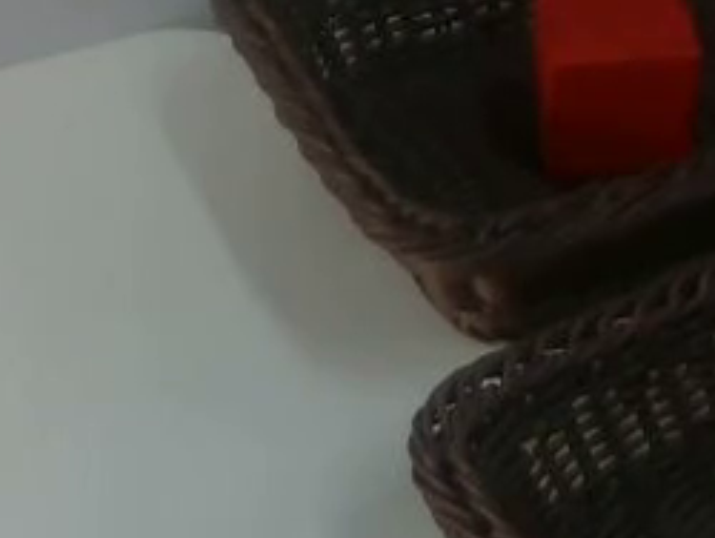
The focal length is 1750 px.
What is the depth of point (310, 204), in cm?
63.1
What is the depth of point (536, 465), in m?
0.50
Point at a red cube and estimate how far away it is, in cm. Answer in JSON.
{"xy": [616, 27], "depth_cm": 57.6}
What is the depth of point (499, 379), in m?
0.48
